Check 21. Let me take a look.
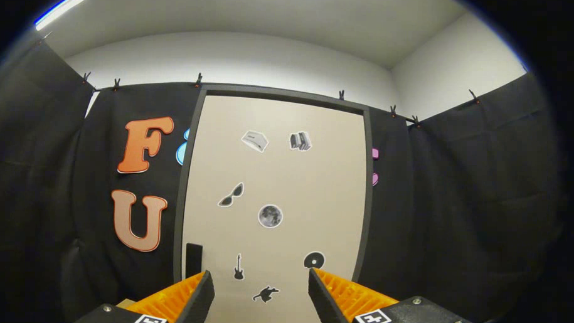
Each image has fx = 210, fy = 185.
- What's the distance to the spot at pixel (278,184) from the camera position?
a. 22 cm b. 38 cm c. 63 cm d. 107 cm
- b. 38 cm
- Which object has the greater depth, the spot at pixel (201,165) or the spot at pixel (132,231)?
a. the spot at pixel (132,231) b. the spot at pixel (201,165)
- a. the spot at pixel (132,231)
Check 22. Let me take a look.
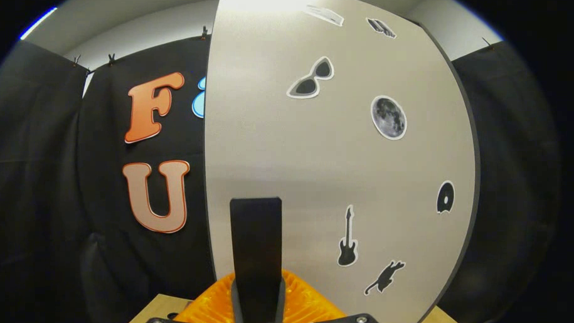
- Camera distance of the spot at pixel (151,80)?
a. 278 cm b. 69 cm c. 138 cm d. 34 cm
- b. 69 cm
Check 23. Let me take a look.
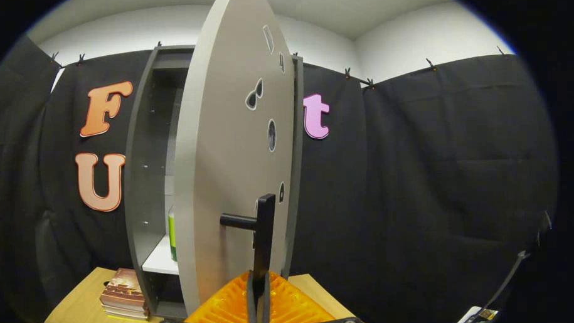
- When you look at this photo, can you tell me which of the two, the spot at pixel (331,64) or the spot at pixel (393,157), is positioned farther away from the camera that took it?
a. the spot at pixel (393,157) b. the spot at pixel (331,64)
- b. the spot at pixel (331,64)
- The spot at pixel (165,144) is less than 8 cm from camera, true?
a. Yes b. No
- b. No
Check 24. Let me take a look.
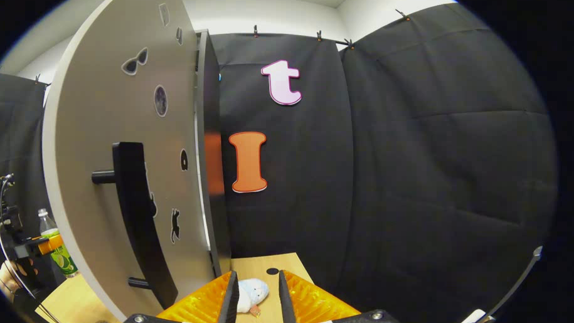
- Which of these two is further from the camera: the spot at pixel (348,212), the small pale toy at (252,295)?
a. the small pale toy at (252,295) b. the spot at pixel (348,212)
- b. the spot at pixel (348,212)
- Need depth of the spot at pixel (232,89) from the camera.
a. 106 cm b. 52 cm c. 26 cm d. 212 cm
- c. 26 cm
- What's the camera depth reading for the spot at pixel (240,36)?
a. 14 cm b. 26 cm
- b. 26 cm
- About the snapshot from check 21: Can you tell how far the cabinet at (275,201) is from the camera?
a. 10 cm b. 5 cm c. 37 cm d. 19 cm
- c. 37 cm
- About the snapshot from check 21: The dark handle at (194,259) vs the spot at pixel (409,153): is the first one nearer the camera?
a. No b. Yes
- b. Yes
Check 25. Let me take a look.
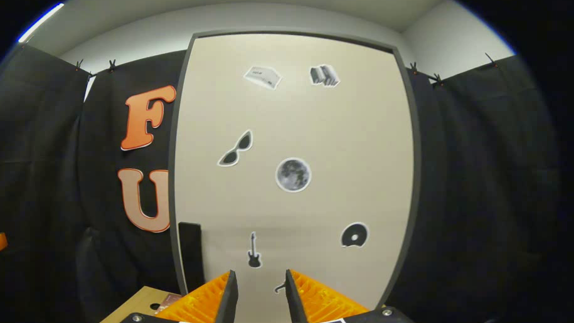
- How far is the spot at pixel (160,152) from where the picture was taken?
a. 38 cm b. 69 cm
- b. 69 cm
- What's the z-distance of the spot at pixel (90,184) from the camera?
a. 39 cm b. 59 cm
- b. 59 cm
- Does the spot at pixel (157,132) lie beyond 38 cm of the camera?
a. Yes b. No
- a. Yes
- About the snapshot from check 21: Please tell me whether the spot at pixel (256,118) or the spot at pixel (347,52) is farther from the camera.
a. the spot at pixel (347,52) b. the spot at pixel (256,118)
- a. the spot at pixel (347,52)
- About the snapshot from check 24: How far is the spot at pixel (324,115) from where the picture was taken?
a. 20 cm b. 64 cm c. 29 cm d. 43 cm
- c. 29 cm
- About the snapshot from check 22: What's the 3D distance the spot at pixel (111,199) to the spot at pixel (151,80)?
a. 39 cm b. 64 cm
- b. 64 cm
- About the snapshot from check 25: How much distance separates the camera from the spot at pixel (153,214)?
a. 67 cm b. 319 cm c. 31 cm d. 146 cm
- a. 67 cm
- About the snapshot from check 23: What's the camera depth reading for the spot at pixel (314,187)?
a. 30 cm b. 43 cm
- a. 30 cm
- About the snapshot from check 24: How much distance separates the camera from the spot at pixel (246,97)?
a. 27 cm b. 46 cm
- a. 27 cm
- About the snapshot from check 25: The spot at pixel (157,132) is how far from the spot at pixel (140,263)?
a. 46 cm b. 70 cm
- b. 70 cm
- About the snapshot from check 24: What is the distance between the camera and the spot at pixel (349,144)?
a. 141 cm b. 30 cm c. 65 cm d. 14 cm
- b. 30 cm
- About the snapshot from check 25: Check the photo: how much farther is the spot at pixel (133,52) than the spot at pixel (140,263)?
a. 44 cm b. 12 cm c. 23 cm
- c. 23 cm
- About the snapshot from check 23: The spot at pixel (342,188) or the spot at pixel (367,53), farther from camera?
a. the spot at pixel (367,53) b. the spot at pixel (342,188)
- a. the spot at pixel (367,53)
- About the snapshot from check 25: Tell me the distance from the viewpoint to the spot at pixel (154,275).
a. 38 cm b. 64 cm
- b. 64 cm
